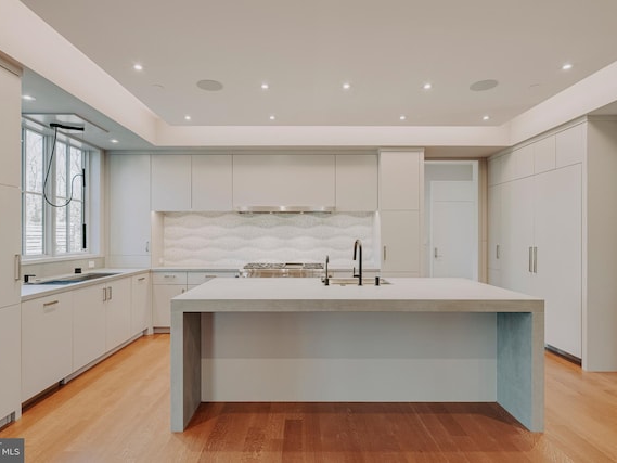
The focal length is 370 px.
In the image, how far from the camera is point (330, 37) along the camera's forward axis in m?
2.42

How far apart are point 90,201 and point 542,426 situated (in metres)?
5.31

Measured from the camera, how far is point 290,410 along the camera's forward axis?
8.67 feet

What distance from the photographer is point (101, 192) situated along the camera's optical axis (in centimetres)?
484

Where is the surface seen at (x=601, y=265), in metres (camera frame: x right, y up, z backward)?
(2.84, -0.33, -3.66)

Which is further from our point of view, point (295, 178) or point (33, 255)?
point (295, 178)

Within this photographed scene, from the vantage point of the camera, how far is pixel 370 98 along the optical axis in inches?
136

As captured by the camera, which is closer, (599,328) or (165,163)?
(599,328)

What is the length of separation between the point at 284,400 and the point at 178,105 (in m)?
2.88

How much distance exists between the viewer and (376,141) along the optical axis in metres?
4.83

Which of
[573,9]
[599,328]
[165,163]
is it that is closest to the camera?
[573,9]

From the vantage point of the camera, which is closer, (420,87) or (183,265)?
(420,87)

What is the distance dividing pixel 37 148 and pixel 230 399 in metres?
3.40

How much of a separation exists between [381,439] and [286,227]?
11.3 ft

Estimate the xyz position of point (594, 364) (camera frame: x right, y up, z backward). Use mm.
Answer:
(2765, -1290, -3642)

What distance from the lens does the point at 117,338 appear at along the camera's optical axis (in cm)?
399

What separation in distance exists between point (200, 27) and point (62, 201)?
3.19 metres

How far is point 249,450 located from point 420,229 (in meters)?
3.53

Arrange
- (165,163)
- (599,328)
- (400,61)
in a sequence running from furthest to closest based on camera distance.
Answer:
(165,163) → (599,328) → (400,61)

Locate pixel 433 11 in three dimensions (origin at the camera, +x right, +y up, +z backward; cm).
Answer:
(73, 129, -217)

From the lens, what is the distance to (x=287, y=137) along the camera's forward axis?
4.76 metres

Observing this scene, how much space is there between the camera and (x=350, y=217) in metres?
5.35

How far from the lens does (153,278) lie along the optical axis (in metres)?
4.84
